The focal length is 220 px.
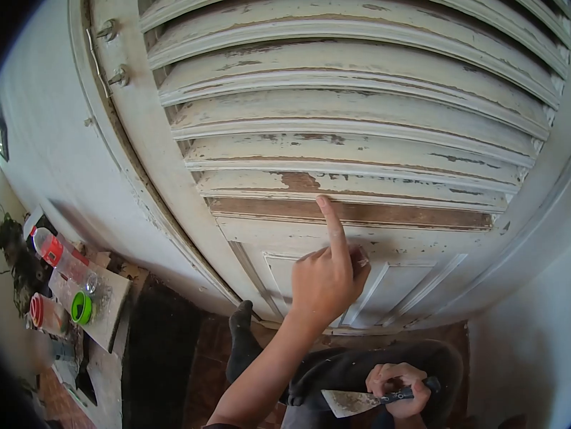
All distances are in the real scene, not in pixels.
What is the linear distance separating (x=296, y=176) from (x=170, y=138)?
15.7 centimetres

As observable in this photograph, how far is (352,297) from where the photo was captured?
258 millimetres

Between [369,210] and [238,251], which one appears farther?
[238,251]

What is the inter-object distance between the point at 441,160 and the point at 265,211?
227mm

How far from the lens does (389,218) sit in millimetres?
262

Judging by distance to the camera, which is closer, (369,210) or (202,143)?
(202,143)

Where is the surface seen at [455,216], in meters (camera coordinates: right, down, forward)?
(0.234, 0.003, 0.238)

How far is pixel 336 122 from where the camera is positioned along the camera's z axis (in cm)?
17.7

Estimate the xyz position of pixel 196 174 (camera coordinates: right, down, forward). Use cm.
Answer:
(-11.7, -5.1, 26.7)

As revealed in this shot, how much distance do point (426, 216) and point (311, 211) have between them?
0.519ft

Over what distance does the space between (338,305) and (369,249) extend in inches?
4.62

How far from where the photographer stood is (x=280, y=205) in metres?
0.288

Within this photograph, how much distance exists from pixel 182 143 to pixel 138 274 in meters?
0.716

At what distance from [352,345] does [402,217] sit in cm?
86.7

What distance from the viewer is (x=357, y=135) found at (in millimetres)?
203

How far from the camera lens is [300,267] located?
279 mm

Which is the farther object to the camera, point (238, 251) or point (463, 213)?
point (238, 251)

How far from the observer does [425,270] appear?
36.7cm

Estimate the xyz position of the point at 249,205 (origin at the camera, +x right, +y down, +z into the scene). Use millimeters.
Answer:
(-49, -12, 292)

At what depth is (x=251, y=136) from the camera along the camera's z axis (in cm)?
22.3

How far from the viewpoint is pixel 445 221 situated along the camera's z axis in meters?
0.245
